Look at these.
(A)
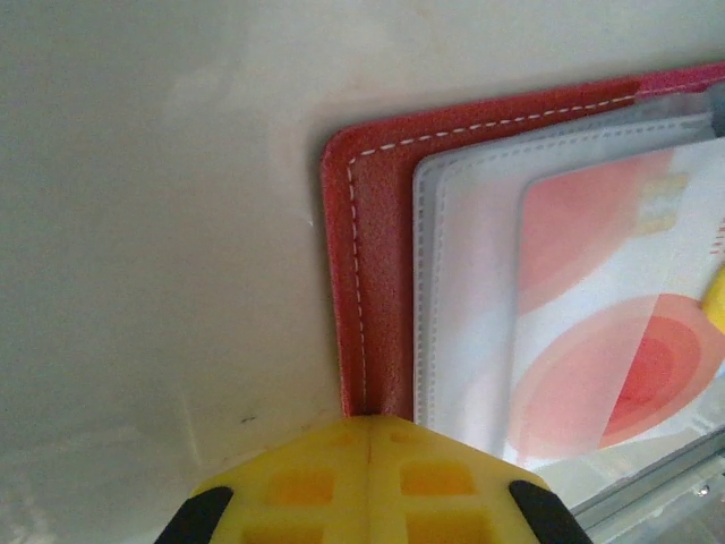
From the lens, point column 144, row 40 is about 4.4 cm away.
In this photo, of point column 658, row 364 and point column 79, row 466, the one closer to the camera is point column 79, row 466.
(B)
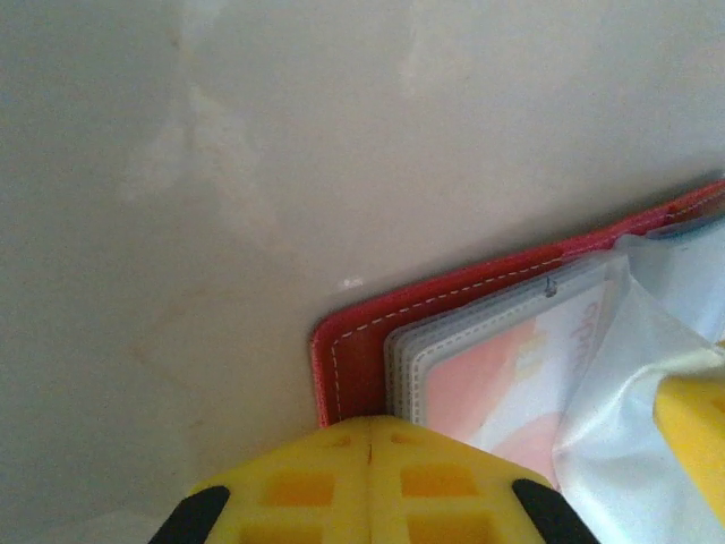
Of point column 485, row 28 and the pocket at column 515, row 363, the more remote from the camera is the pocket at column 515, row 363.
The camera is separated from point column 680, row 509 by 12.6 cm.
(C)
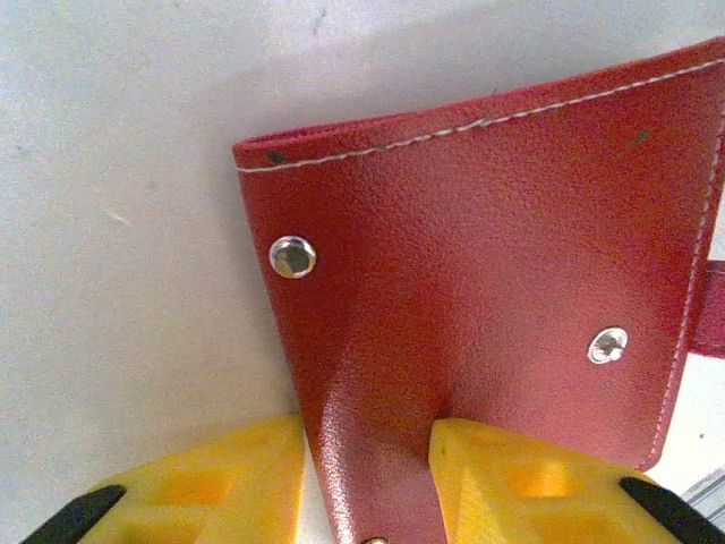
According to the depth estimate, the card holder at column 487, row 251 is 7.5 cm from the camera.
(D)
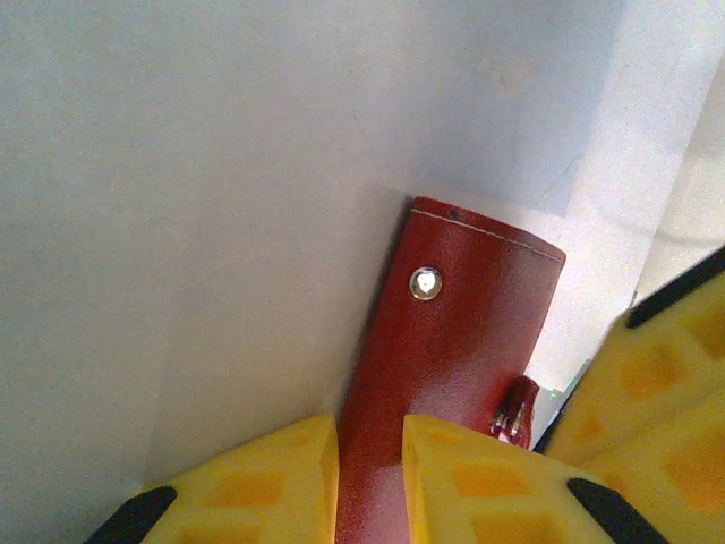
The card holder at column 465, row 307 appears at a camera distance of 9.2 cm.
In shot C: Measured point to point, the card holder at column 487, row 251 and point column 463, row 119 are 2.3 cm apart.
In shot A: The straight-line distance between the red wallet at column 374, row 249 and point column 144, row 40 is 3.8 cm.
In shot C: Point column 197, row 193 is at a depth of 6.7 cm.
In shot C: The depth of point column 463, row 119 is 6.4 cm.
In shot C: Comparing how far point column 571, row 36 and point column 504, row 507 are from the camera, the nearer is point column 504, row 507.
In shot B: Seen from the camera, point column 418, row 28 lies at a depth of 6.4 cm.
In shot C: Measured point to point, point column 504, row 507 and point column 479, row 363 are 3.1 cm apart.
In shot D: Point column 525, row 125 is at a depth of 12.6 cm.
